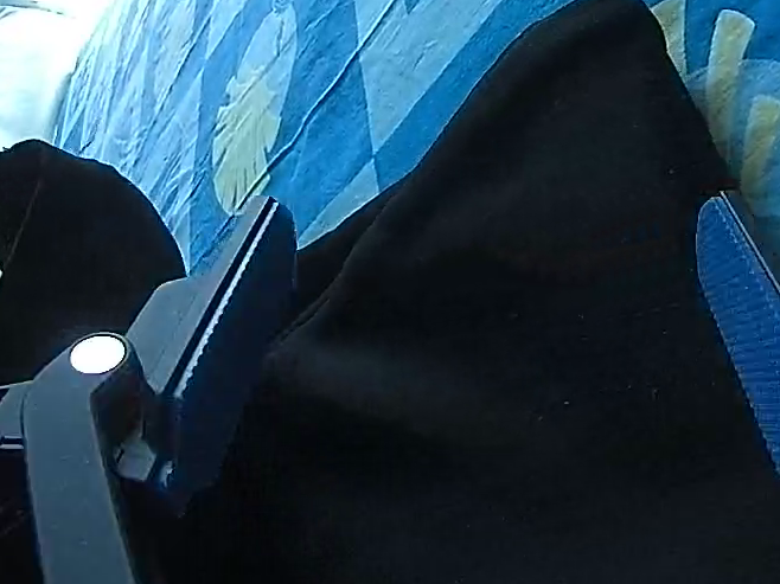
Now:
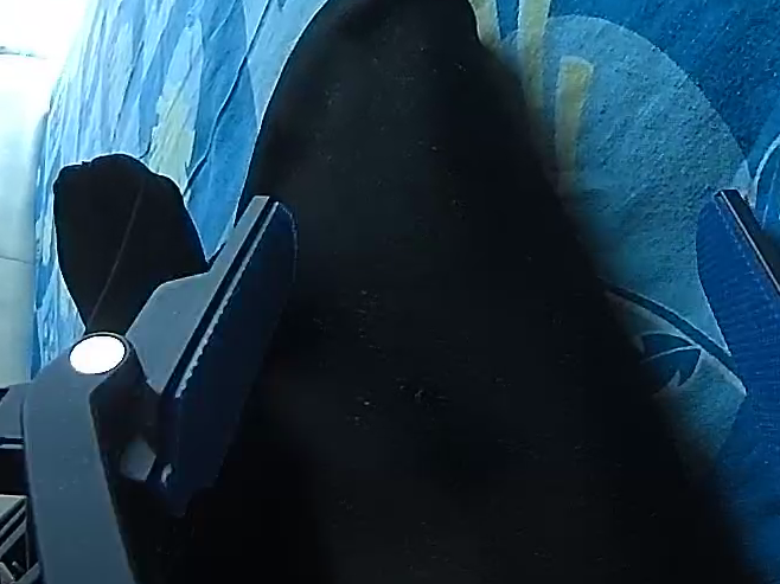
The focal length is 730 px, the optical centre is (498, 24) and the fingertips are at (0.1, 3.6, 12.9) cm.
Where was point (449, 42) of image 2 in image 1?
[661, 71]
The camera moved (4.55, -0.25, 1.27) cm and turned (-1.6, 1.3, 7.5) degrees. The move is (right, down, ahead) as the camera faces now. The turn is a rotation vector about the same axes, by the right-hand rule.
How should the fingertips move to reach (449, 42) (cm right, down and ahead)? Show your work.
Match in image 1: (661, 71)
Lens distortion: small
Corrected for the turn = (661, 71) rotated by (1.6, -1.3, -7.5) degrees = (647, 30)
Shift in x = 647 − 449 = 198 px
Pixels from centre = 647 − 498 = 149 px
Depth = (focal length × move right − pixels from centre × move ahead) / shift = (730 × 4.55 − 149 × 1.27) / 198 = (3321.5 − 189.23) / 198 = 3132.27 / 198 = 15.8 cm
Right of the camera = (x − centre x) × depth / focal length = (449 − 498) × 15.8 / 730 = -1.1 cm
Down from the camera = (y − centre y) × depth / focal length = (42 − 24) × 15.8 / 730 = 0.4 cm
Offset = (right, down, depth) − fingertips = (-1.1, 0.4, 15.8) − (0.1, 3.6, 12.9) = (-1.2, -3.2, 2.9) cm
Between the fingers? no
